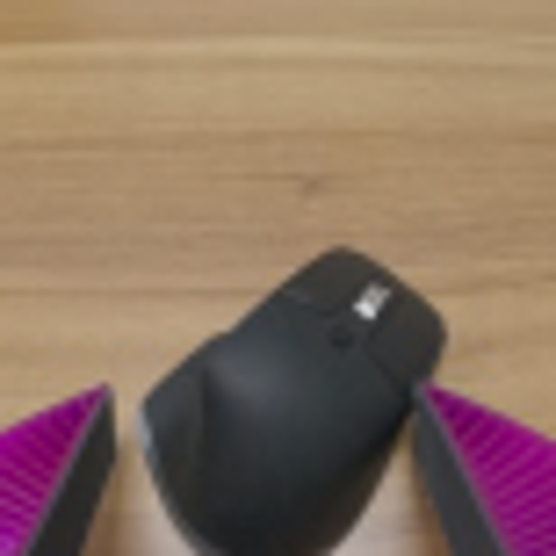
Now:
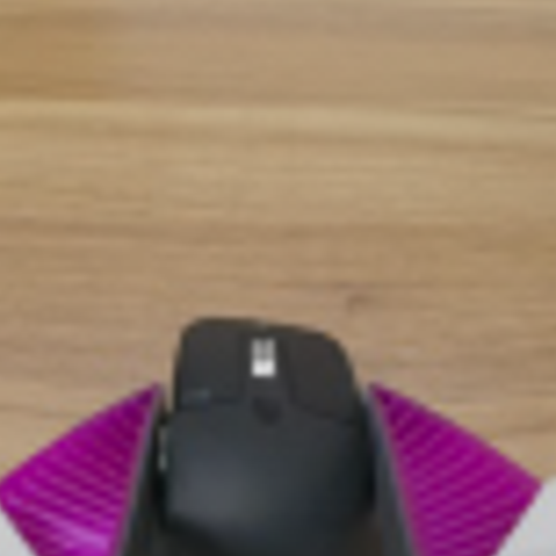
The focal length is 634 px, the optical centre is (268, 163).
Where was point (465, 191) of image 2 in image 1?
[402, 101]
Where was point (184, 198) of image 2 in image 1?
[158, 115]
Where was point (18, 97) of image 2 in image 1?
[4, 43]
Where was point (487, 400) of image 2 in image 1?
[427, 264]
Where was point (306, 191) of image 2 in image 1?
[264, 105]
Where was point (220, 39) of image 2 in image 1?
out of view
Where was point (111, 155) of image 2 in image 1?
[92, 85]
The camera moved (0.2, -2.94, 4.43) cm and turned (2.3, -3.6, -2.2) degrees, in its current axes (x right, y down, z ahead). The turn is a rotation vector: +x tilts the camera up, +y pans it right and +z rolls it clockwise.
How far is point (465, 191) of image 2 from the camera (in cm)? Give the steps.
In image 1: (402, 101)
Lens distortion: too large to triangulate
Estimated depth ≈ 28.1 cm
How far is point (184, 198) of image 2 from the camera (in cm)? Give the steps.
In image 1: (158, 115)
Lens distortion: small
With the camera's turn undone = (158, 115) rotated by (-2.3, 3.6, 2.2) degrees = (200, 137)
Parallax in y = 137 - 198 = -61 px
Pixels from centre = 137 - 163 = -26 px
Depth = (focal length * move down - pixels from centre * move ahead) / parallax = (634 * (-2.94) - (-26) * 4.43) / (-61) = (-1863.96 - (-115.18)) / (-61) = -1748.78 / (-61) = 28.7 cm
